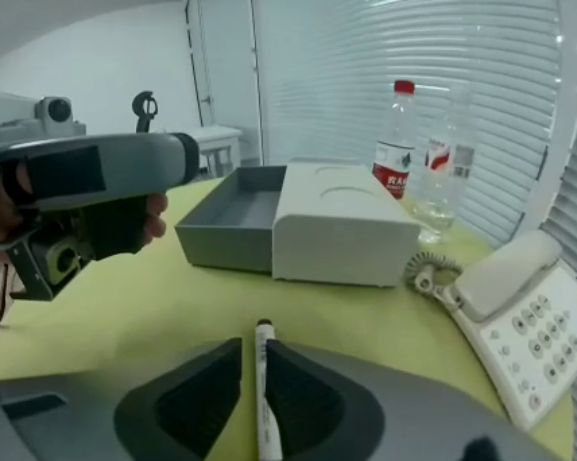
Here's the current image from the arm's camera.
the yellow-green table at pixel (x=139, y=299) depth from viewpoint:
18.8 centimeters
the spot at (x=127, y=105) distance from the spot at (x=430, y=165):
329.8 centimeters
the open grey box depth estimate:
20.1 centimeters
